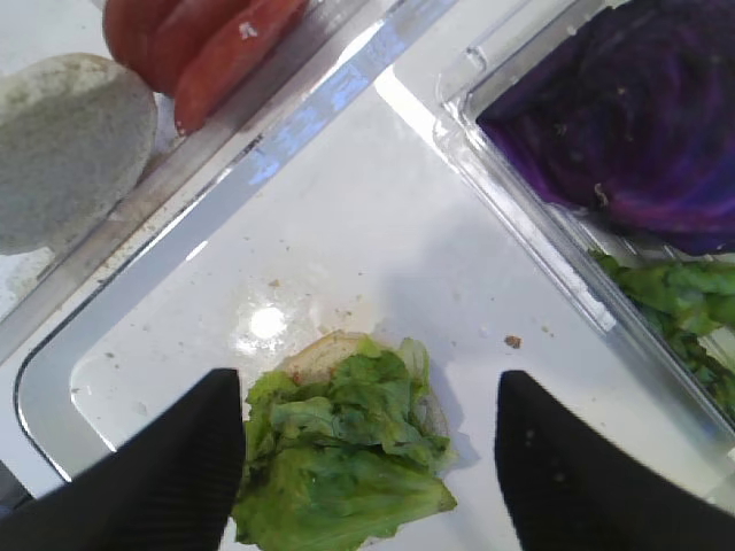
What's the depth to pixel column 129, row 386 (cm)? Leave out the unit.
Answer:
26.9
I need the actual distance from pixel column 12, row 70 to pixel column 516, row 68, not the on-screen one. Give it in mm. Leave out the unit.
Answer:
231
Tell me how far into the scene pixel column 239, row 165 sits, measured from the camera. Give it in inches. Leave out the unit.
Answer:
9.4
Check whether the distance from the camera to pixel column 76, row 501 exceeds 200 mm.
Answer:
nope
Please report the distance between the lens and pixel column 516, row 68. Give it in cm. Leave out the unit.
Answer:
24.3
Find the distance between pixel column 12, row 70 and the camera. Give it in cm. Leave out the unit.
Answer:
26.4
